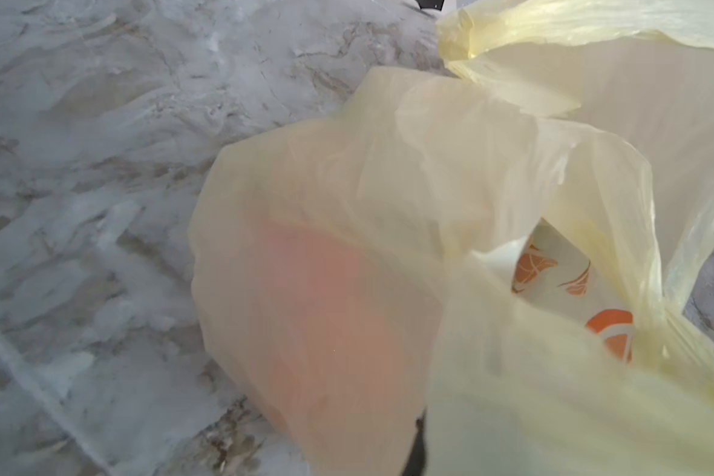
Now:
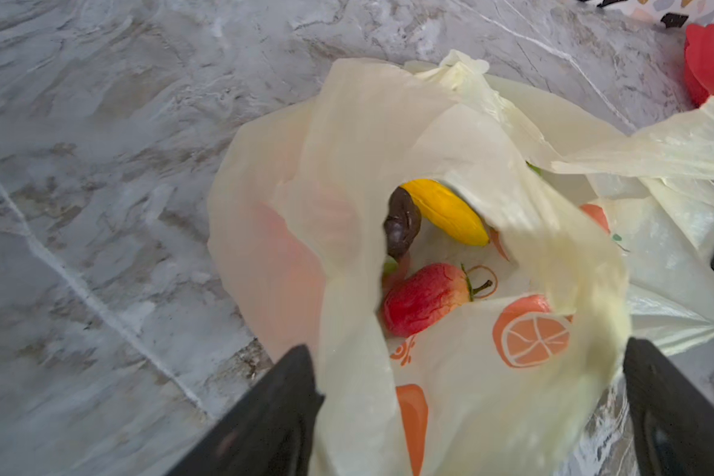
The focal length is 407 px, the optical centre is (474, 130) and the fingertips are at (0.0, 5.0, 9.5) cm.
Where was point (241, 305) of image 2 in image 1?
[226, 359]
